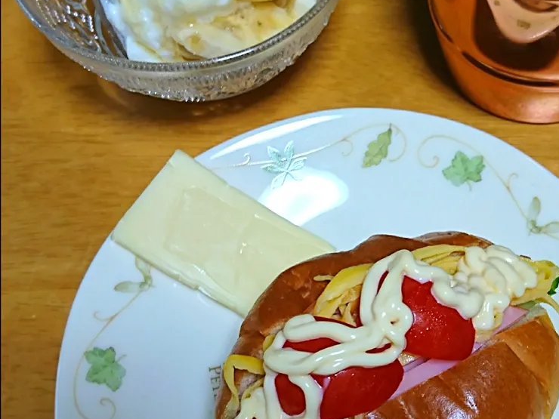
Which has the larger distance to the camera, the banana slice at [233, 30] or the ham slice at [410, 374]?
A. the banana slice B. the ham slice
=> A.
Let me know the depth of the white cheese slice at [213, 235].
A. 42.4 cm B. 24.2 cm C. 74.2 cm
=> A.
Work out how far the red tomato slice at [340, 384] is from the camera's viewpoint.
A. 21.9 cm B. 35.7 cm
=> B.
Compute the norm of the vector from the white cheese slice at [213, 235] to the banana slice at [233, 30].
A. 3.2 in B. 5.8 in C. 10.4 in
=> A.
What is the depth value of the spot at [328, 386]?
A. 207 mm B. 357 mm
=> B.
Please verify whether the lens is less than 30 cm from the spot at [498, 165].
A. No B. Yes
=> A.
